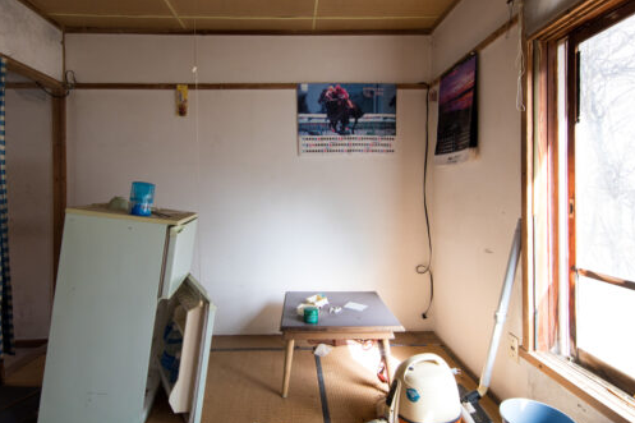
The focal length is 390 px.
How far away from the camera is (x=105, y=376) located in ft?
6.04

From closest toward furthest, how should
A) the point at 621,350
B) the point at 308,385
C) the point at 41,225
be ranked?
the point at 621,350 < the point at 308,385 < the point at 41,225

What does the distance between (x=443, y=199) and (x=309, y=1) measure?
1.84 m

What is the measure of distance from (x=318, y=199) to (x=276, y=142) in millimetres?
623

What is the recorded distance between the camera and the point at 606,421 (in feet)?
5.27

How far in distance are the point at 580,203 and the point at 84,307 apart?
8.04 feet

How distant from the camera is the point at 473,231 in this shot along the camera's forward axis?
2798mm

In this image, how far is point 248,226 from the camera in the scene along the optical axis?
344 centimetres

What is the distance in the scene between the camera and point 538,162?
2097mm

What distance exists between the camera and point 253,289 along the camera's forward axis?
3.44 metres

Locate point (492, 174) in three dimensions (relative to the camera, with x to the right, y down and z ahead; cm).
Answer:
(106, -22, 255)

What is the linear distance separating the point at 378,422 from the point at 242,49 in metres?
3.03

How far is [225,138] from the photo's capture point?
343 cm

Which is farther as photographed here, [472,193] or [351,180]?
[351,180]

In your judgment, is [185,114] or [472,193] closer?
[472,193]

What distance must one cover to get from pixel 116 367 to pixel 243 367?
112 centimetres

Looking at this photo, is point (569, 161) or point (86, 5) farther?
point (86, 5)

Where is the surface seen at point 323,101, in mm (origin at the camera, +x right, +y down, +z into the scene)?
(33, -937, 3476)

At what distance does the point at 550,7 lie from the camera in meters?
2.02

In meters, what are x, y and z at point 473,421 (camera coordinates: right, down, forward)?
(0.77, 1.05, 1.99)

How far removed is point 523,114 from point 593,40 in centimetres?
40

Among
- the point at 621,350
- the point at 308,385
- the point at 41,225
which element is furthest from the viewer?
the point at 41,225

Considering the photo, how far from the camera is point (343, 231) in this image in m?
3.52
